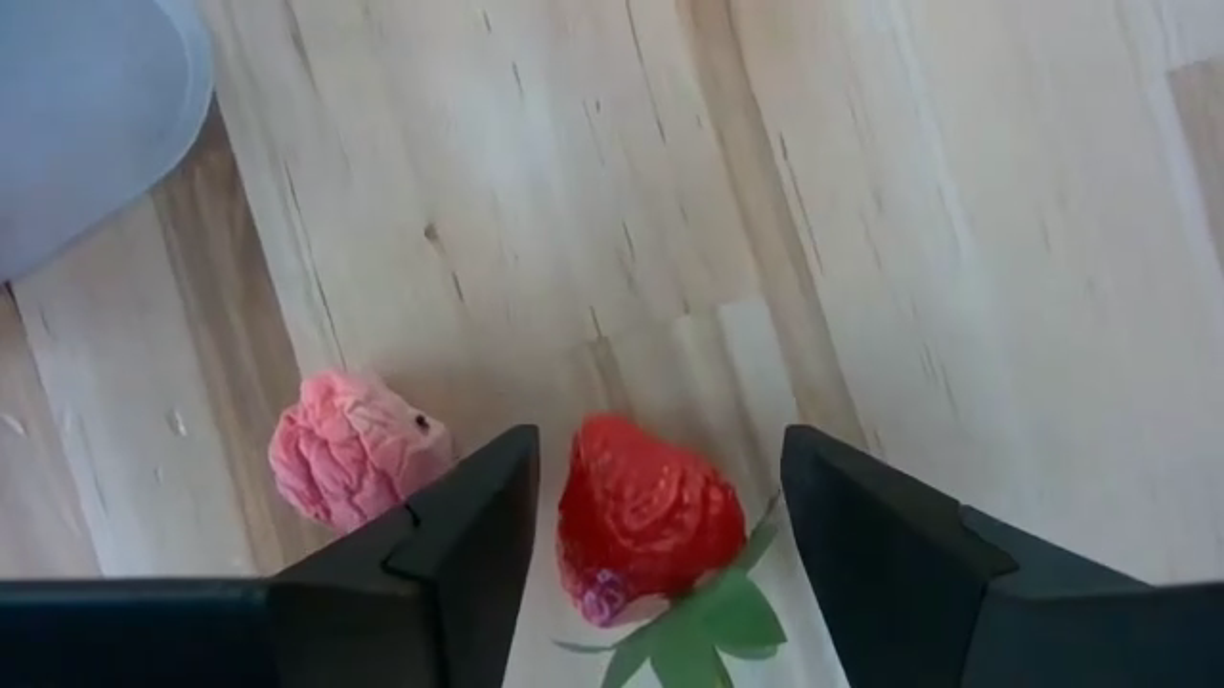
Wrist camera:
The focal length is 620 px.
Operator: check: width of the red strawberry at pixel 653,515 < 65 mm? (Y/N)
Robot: Y
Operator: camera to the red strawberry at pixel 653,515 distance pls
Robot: 93 mm
